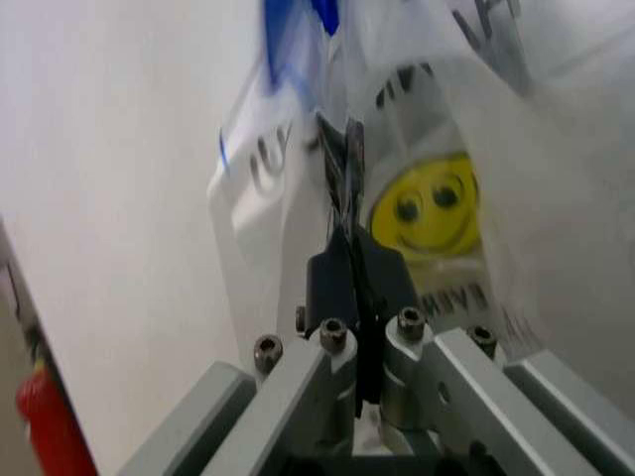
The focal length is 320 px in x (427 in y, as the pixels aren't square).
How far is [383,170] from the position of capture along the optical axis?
30.4 cm

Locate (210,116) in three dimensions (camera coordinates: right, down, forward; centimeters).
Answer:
(-13.6, -12.1, 41.9)

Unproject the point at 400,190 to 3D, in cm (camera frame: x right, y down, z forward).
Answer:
(7.9, -3.4, 30.0)

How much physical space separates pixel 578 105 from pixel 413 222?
13.3 centimetres

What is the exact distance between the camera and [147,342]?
0.552 m

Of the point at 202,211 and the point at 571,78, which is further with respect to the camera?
the point at 202,211

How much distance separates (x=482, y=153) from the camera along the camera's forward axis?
0.836 feet

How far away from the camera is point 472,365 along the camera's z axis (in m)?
0.070

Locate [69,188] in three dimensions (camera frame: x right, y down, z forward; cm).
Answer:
(-42.9, -6.7, 55.7)

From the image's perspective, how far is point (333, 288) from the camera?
107 millimetres

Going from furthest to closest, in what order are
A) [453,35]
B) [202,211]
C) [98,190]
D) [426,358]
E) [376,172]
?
[98,190]
[202,211]
[376,172]
[453,35]
[426,358]

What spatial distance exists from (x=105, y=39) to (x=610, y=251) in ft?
1.977

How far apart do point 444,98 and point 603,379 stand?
0.620 feet

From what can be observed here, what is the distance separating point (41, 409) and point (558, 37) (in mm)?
942

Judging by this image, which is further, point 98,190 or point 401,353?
point 98,190

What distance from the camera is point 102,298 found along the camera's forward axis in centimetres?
57.8

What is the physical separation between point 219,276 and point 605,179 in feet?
1.371

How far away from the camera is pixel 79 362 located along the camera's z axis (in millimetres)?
645

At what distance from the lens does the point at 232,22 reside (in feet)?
1.255

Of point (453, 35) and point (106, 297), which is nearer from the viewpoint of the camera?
point (453, 35)

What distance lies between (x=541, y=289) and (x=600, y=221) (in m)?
0.049

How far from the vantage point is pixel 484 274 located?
267 mm

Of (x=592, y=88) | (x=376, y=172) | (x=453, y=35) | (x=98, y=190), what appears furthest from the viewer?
(x=98, y=190)
